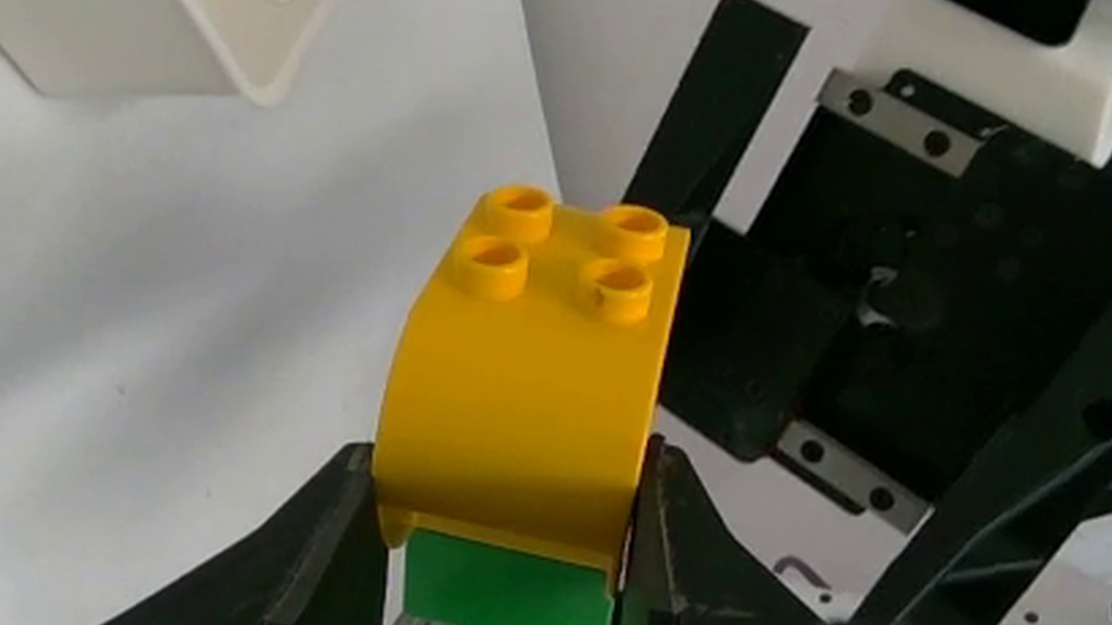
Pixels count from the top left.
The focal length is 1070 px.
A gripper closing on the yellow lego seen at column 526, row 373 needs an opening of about 0.031 m.
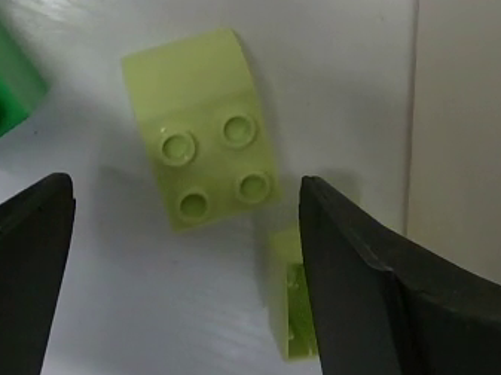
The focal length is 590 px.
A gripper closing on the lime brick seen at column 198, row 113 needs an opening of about 0.031 m.
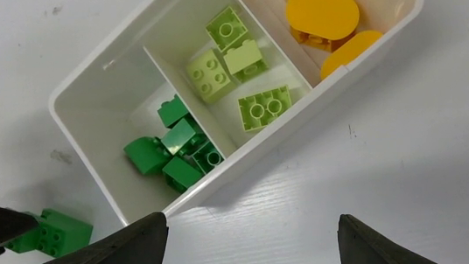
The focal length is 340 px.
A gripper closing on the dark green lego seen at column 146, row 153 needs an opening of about 0.033 m.
